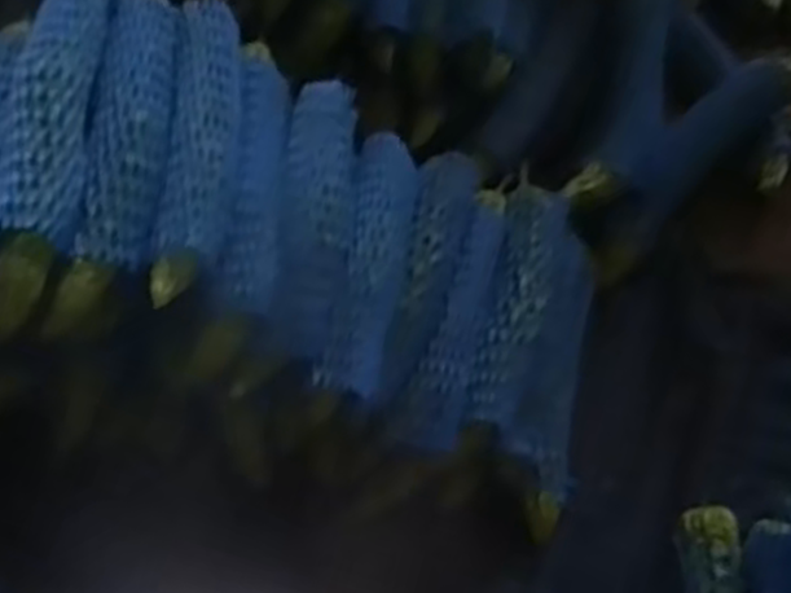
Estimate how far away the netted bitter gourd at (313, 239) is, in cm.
77.7
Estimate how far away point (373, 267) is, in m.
0.754
